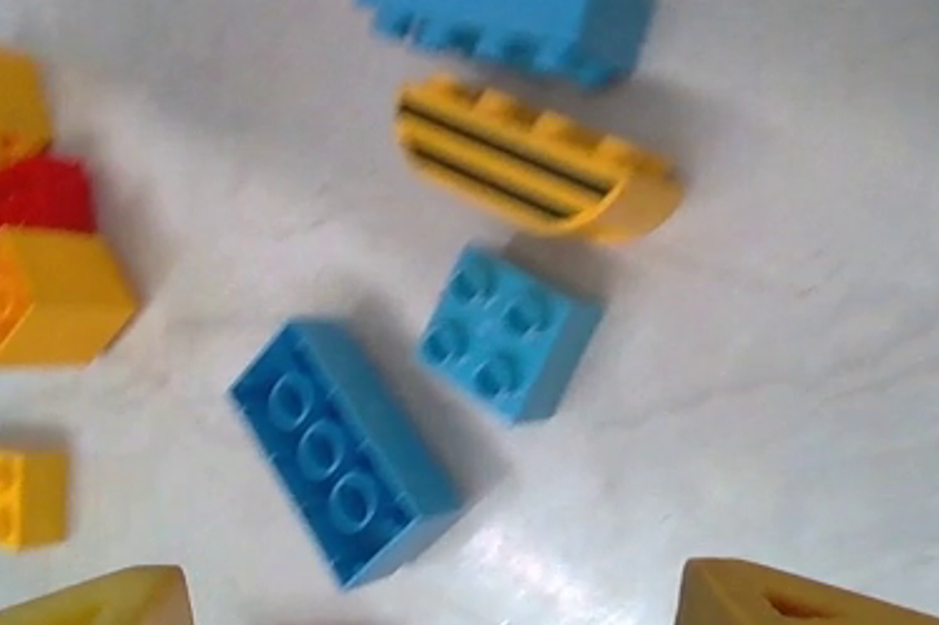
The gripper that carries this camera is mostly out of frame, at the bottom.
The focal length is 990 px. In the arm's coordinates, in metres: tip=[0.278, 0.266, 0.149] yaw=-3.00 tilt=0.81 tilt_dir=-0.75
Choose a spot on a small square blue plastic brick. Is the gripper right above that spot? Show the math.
Small square blue plastic brick: pixel (508, 337)
Where the gripper would land: (789, 488)
Error right in the picture ≈ -0.055 m
Error up in the picture ≈ 0.033 m
Picture right, in the arm's axes = (cos(yaw), sin(yaw)) = (cos(-3.00), sin(-3.00)) = (-0.990, -0.141)
Picture up, in the arm's axes = (-sin(yaw), cos(yaw)) = (0.141, -0.990)
Move = error right × picture right + error up × picture up = -0.055 × (-0.990, -0.141) + 0.033 × (0.141, -0.990) = (0.059, -0.025) m
Target = tip + move = (0.278, 0.266) + (0.059, -0.025) = (0.337, 0.241) m
Length of the move = √(0.059² + (-0.025)²) = 0.064 m
Lined up (within 0.02 m)? 0.064 ≥ 0.02, so no
